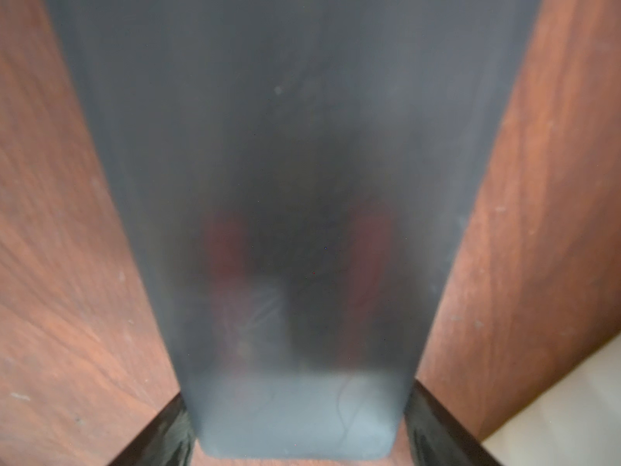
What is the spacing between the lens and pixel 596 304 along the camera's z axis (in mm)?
98

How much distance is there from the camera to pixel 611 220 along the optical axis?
8.2cm

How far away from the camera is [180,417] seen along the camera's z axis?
0.249ft

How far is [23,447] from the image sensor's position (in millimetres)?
142

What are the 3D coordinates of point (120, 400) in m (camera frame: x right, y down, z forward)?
(-0.092, 0.076, 0.122)

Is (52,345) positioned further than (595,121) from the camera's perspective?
Yes

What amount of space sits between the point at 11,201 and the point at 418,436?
140 mm

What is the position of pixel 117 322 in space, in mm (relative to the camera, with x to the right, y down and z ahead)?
(-74, 32, 98)

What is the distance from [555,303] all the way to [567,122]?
6.3cm

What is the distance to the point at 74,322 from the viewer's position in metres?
0.10

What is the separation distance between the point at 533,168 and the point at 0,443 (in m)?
0.28

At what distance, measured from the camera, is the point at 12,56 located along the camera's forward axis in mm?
59

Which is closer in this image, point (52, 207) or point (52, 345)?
point (52, 207)

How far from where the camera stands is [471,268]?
0.09 meters

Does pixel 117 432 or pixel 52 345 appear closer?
pixel 52 345

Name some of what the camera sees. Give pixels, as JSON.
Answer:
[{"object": "matte black pencil case", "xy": [300, 162]}]

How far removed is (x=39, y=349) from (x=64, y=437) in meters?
0.07

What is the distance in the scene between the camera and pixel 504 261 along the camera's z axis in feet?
0.29
